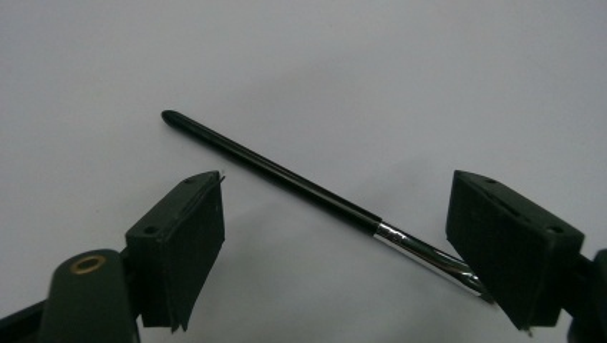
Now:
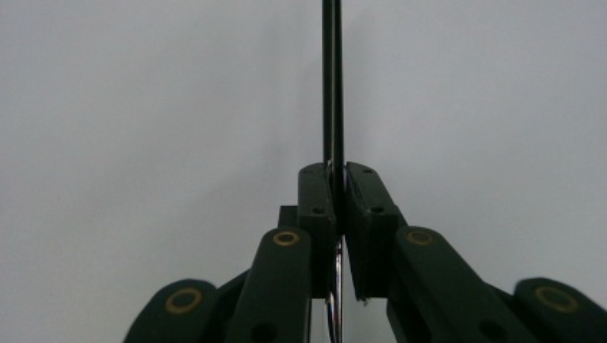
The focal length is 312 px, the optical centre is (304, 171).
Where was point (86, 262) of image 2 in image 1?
[145, 192]
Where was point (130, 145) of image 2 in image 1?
[232, 102]
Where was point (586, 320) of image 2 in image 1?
on the gripper
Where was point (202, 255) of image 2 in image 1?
[264, 228]
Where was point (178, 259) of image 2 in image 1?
[237, 223]
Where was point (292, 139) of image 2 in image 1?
[395, 147]
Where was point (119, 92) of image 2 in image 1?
[240, 56]
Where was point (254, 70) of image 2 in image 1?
[372, 76]
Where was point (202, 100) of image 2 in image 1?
[314, 86]
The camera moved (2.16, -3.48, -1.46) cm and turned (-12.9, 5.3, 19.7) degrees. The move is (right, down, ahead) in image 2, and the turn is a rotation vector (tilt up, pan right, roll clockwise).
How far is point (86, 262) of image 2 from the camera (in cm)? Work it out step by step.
In image 1: (145, 192)
Lens distortion: small
Without the rotation = (145, 192) rotated by (12.9, -5.3, -19.7) degrees = (114, 182)
Disparity in y = 182 - 262 = -80 px
Pixels from centre = 182 - 171 = 11 px
Depth = (focal length * move down - pixels from centre * move ahead) / disparity = (312 * (-3.48) - 11 * (-1.46)) / (-80) = (-1085.76 - (-16.06)) / (-80) = -1069.7 / (-80) = 13.4 cm
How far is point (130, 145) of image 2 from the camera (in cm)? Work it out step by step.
In image 1: (232, 102)
Lens distortion: small
Without the rotation = (232, 102) rotated by (12.9, -5.3, -19.7) degrees = (161, 59)
Disparity in y = 59 - 145 = -86 px
Pixels from centre = 59 - 171 = -112 px
Depth = (focal length * move down - pixels from centre * move ahead) / disparity = (312 * (-3.48) - (-112) * (-1.46)) / (-86) = (-1085.76 - 163.52) / (-86) = -1249.28 / (-86) = 14.5 cm
